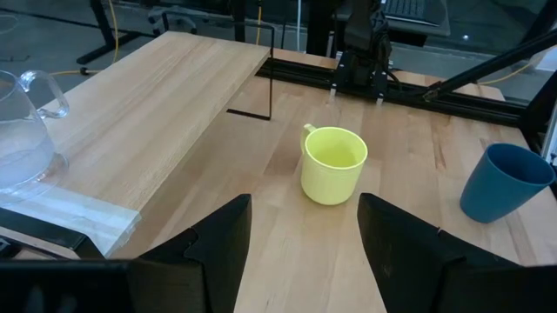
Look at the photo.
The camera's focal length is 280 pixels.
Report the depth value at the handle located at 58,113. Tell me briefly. The camera sees the handle located at 58,113 at a depth of 12in.
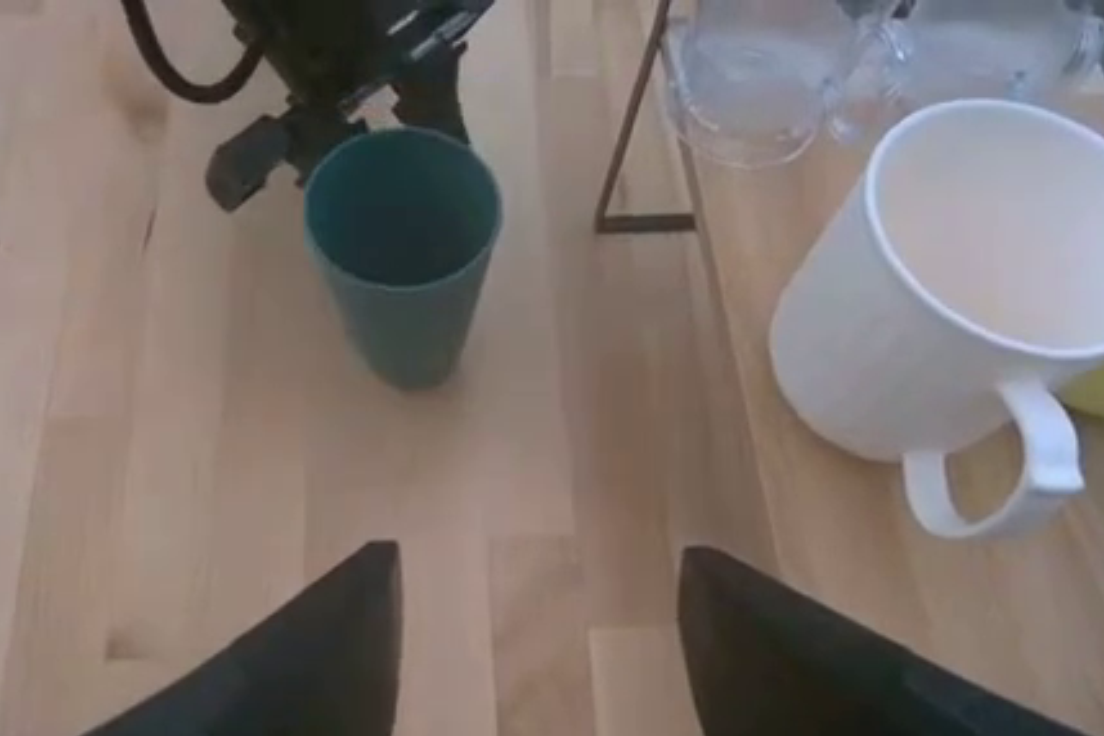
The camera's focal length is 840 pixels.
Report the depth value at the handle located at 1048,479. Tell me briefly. The camera sees the handle located at 1048,479 at a depth of 8in.
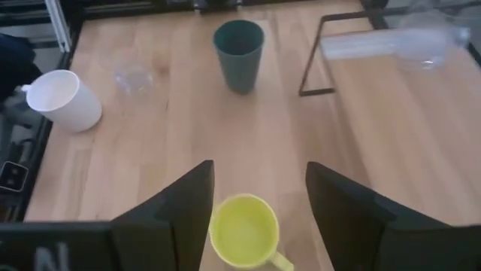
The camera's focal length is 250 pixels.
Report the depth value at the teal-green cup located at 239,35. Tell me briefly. The camera sees the teal-green cup located at 239,35 at a depth of 17in.
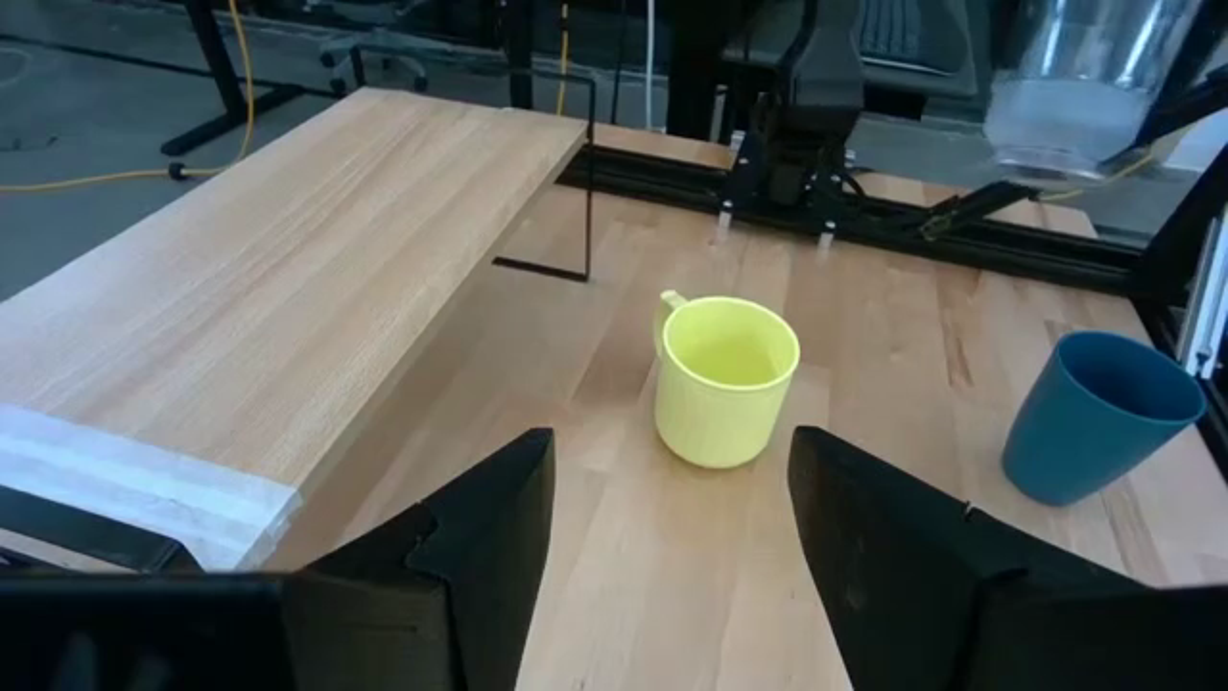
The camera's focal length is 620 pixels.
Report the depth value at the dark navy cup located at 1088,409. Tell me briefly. The camera sees the dark navy cup located at 1088,409 at a depth of 14in.
